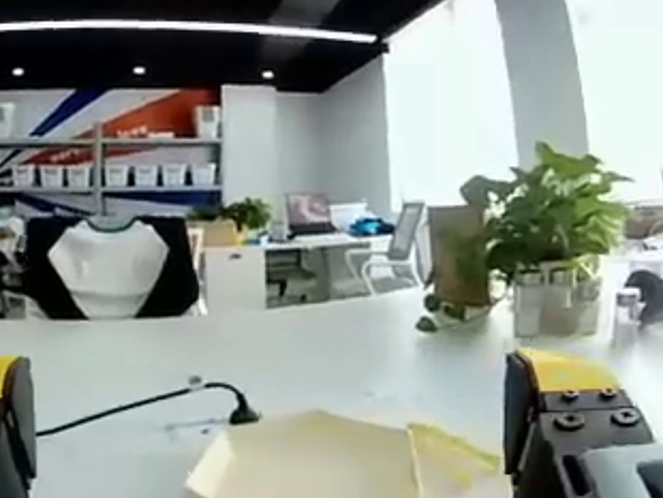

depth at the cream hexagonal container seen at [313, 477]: 1.3ft
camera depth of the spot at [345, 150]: 16.8ft
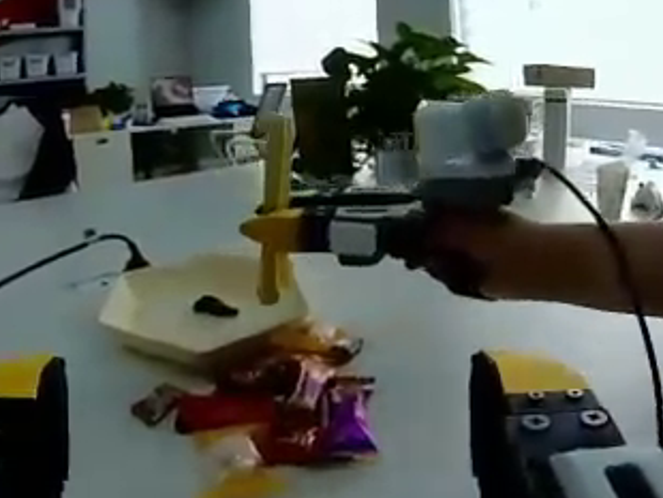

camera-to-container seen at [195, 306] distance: 1.5ft
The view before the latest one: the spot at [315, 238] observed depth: 10.8ft
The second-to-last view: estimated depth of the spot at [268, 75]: 17.1ft
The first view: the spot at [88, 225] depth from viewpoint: 3.5ft
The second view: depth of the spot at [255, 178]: 3.7ft
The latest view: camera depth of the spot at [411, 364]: 1.2ft
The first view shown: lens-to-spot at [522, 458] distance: 0.3ft
